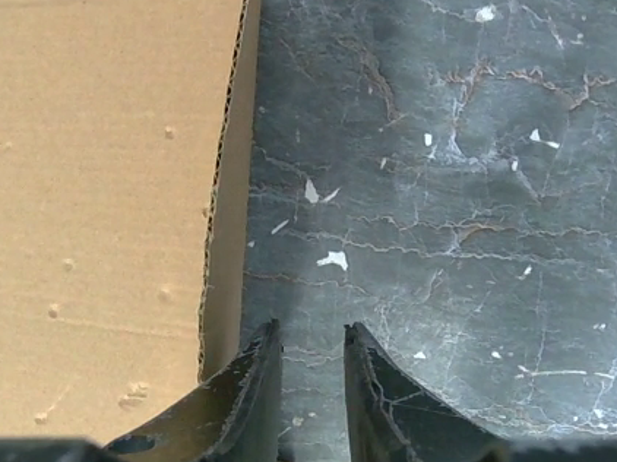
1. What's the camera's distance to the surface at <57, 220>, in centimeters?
19.3
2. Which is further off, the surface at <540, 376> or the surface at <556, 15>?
surface at <540, 376>
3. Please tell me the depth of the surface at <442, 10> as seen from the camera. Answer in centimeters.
16.7
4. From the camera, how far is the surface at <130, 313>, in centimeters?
18.6
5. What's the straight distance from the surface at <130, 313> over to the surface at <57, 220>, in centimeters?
4.1
